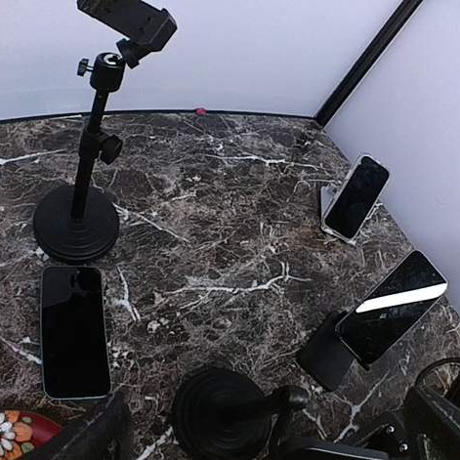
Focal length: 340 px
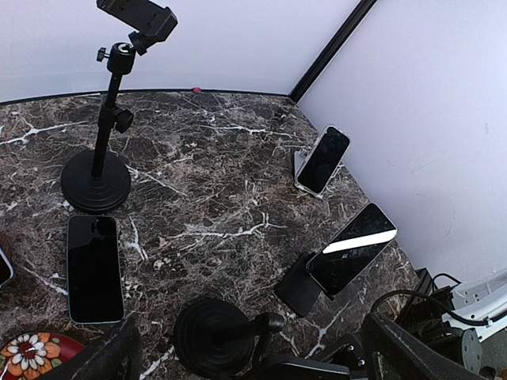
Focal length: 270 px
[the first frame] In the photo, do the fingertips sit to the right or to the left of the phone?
Right

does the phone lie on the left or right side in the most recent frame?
Left

